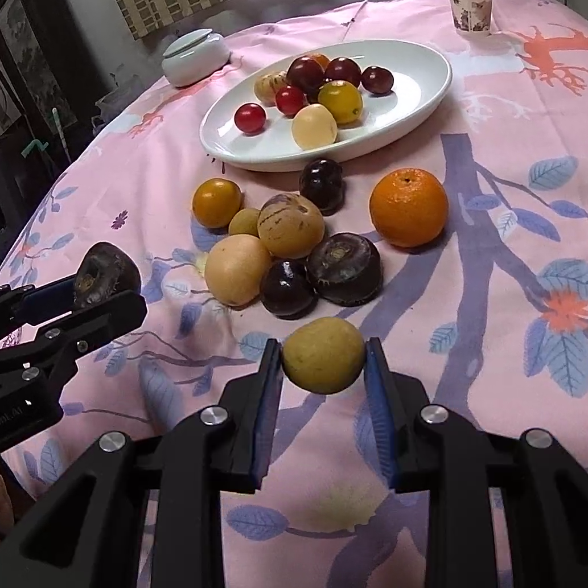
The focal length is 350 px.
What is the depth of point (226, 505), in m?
0.121
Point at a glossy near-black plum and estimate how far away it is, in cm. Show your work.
Location: (322, 185)
Edge pixels: (305, 166), (343, 201)
Size in the image = sqrt((343 - 305)**2 + (201 - 166)**2) = 52 px
True size ~ 3.5 cm
Distance = focal length * true size / size in the image = 350 * 3.5 / 52 = 23.6 cm
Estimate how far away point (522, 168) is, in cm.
21.2
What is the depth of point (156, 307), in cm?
22.6
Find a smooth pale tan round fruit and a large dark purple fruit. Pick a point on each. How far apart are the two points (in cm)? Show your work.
Smooth pale tan round fruit: at (322, 355), depth ~ 10.9 cm
Large dark purple fruit: at (344, 265), depth ~ 18.4 cm
Gap across the image ~ 3.0 cm
Depth gap = 18.4 - 10.9 = 7.5 cm
Total distance = sqrt(gap across the image**2 + depth gap**2) = sqrt(3.0**2 + 7.5**2) = 8.1 cm
